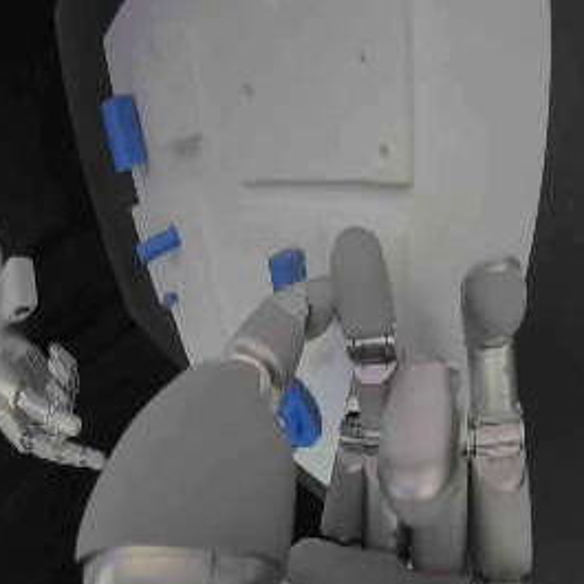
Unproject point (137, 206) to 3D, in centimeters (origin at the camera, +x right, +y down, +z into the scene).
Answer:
(-17.6, -8.5, 32.6)

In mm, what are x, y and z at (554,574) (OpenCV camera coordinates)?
(176, 140, 113)

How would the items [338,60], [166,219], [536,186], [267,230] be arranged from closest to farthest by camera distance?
[536,186], [338,60], [267,230], [166,219]

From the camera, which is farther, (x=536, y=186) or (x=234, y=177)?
(x=234, y=177)

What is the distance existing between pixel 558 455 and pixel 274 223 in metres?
0.186

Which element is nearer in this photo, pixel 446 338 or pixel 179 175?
pixel 446 338

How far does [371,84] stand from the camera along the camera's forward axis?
4.37 inches

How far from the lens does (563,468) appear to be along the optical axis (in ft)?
0.332

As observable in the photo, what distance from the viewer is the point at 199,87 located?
0.189 meters

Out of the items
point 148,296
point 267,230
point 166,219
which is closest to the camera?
point 267,230

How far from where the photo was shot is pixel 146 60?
0.209 m

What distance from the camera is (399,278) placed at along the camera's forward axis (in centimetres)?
13.6

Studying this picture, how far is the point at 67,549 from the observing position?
0.491m

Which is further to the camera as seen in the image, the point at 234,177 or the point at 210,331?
the point at 210,331

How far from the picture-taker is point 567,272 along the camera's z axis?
85 mm

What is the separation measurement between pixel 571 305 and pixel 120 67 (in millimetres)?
384

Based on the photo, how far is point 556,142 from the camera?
0.074 metres

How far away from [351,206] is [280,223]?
47mm

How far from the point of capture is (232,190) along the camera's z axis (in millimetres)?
204

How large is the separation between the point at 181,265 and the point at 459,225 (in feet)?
0.804

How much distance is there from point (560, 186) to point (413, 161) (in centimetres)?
5.6

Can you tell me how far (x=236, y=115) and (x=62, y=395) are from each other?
0.264 meters

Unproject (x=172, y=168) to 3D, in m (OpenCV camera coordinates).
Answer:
(-0.103, -0.090, 0.252)
